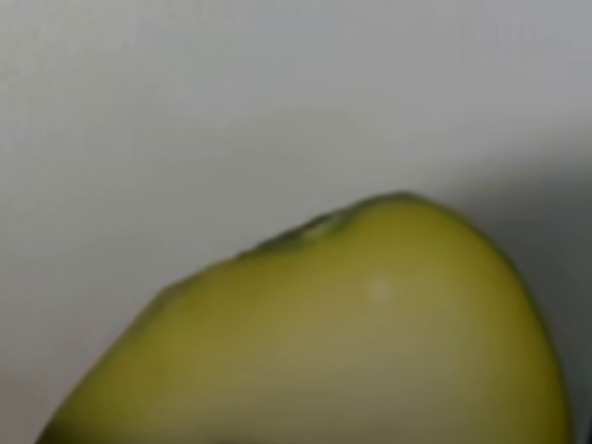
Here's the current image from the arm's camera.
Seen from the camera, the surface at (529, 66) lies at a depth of 10.8 centimetres.
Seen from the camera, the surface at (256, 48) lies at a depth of 10.9 centimetres.
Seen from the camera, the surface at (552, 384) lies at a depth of 9.5 centimetres.
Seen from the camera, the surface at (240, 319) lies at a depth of 9.6 centimetres.
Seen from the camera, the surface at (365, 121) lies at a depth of 11.2 centimetres.
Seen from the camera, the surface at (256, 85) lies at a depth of 11.1 centimetres.
